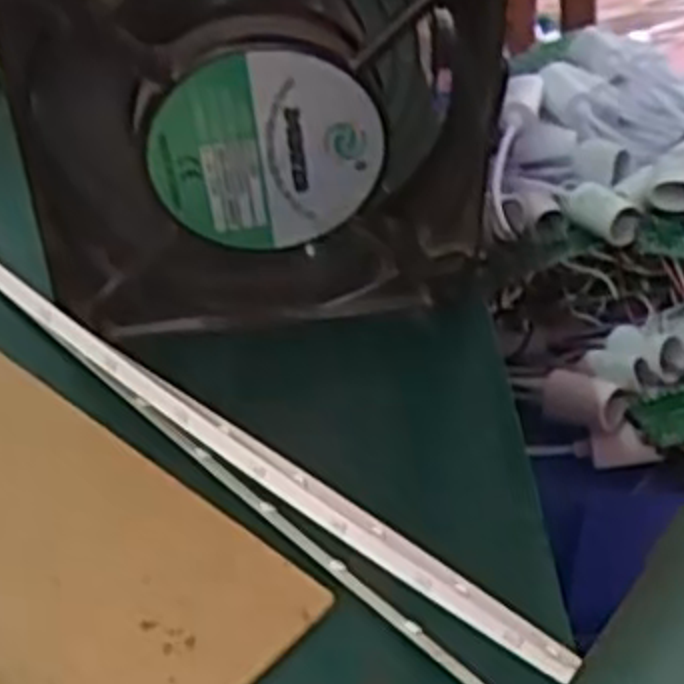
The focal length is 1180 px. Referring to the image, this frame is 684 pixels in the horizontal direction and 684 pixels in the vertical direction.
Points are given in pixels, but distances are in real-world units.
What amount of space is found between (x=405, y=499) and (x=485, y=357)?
0.065 metres

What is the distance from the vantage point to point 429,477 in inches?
12.20

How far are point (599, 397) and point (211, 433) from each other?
430 millimetres

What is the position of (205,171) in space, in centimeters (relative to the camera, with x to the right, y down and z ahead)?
(-3.4, -4.3, 30.8)

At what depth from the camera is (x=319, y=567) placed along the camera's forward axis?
283 mm

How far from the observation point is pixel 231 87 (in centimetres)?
29.2

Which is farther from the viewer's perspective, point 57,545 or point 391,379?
point 391,379

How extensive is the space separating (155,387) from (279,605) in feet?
0.218

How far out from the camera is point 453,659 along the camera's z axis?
0.264 meters

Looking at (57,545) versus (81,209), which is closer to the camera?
(57,545)

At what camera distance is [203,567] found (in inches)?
11.17

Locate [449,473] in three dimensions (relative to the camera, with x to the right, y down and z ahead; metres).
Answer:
(0.028, 0.035, 0.311)

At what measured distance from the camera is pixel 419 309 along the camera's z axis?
0.354 m

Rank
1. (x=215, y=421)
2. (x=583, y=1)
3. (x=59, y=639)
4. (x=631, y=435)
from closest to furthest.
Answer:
1. (x=59, y=639)
2. (x=215, y=421)
3. (x=631, y=435)
4. (x=583, y=1)

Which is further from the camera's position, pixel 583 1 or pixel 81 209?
pixel 583 1

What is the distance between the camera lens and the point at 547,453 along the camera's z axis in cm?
71.5

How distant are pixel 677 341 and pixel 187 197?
18.05 inches

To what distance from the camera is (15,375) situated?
1.086 ft

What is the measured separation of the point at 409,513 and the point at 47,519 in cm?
8.9

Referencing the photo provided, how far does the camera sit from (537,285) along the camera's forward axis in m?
0.739

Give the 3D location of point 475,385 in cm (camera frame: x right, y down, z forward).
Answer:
(3.8, 1.2, 34.0)

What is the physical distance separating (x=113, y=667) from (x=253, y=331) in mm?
117

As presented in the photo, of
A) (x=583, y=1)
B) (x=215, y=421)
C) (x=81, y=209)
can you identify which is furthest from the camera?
(x=583, y=1)
